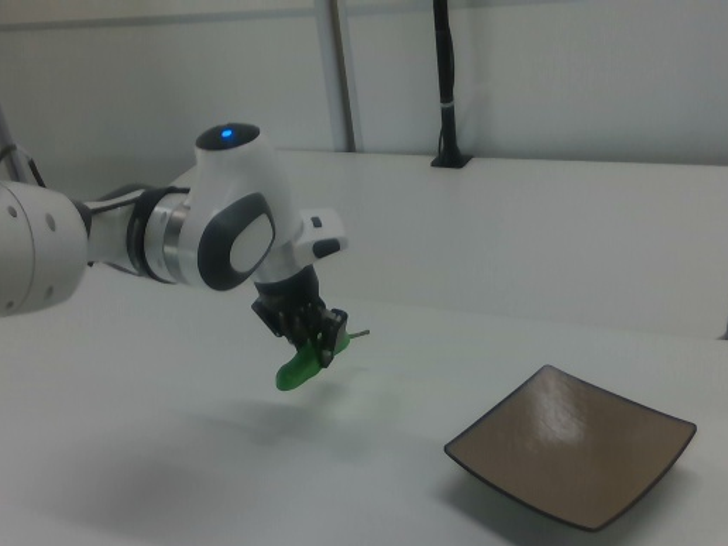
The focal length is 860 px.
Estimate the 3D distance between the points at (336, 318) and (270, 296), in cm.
8.7
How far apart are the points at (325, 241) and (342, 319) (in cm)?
11.2
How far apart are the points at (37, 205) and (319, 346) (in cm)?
48.4
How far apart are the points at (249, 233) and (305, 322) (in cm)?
21.2
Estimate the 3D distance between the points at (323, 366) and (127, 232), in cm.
33.8
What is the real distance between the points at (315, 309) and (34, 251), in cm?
43.5
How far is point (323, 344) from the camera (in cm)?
108.8
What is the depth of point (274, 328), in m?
1.11
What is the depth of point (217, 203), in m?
0.86
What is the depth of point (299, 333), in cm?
111.9
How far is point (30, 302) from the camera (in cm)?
67.2
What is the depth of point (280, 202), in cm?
92.4
